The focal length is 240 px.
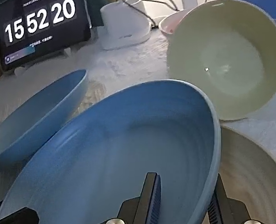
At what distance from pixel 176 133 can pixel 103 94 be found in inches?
8.10

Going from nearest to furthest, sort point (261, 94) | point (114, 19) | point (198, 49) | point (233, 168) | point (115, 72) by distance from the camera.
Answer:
1. point (233, 168)
2. point (261, 94)
3. point (198, 49)
4. point (115, 72)
5. point (114, 19)

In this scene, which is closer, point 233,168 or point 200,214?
point 200,214

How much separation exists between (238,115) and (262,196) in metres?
0.084

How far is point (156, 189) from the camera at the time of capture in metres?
0.106

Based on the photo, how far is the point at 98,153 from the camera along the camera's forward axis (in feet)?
0.647

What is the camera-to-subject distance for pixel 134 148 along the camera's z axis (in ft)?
0.575

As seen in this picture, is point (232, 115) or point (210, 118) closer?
point (210, 118)

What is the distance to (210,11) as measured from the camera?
218 mm

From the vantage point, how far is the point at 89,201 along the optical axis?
0.163 meters

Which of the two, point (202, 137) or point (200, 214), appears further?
point (202, 137)

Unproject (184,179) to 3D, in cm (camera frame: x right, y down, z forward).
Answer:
(2.5, 3.8, 12.8)

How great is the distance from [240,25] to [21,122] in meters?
0.315

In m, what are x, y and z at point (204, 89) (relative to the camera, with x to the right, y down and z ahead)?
(0.072, -0.024, 0.255)

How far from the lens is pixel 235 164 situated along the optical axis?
7.21 inches

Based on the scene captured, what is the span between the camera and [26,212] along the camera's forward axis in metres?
0.155

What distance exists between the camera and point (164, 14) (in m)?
0.523

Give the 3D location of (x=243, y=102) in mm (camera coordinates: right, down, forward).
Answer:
(107, -10, 228)

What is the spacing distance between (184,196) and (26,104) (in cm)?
30.5

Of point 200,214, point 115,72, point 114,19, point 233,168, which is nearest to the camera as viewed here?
point 200,214

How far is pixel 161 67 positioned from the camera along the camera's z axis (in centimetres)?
35.5

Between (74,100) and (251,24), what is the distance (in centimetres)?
19.5

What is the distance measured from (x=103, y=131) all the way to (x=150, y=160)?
67mm
